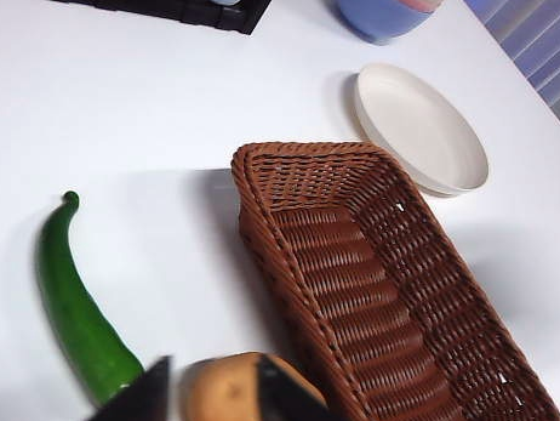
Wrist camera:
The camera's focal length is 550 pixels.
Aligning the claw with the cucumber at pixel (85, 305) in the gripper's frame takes 8 cm left and 6 cm down.
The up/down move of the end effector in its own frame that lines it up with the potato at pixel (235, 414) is 12 cm down.
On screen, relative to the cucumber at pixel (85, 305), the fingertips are lower.
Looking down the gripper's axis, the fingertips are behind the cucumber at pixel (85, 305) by 18 cm.
